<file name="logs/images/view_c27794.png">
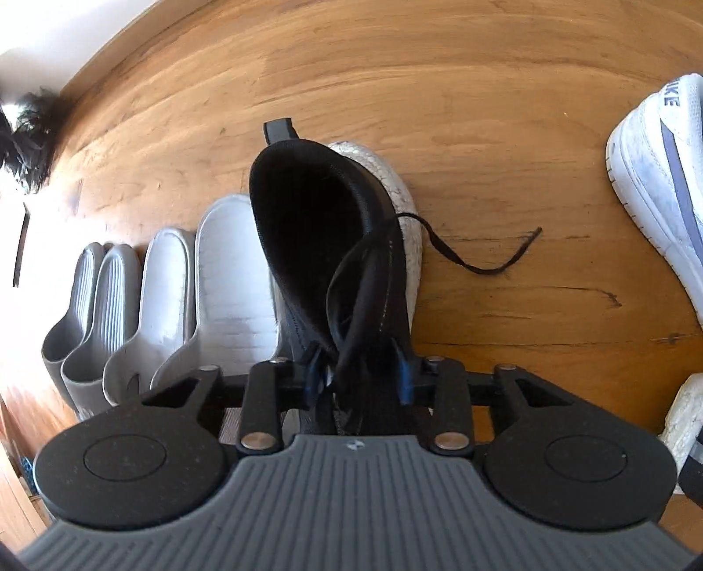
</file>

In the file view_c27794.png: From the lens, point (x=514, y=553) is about 3cm away.
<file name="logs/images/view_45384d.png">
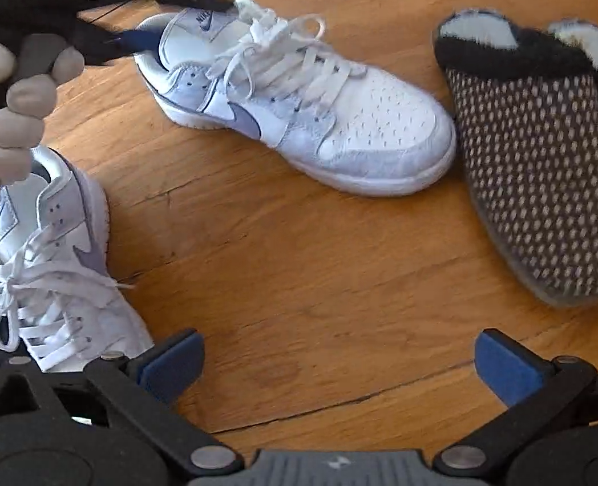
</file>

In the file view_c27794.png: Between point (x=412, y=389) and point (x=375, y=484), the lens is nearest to point (x=375, y=484).
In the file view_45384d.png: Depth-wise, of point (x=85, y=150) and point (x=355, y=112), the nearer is point (x=355, y=112).
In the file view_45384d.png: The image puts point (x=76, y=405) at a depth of 8cm.
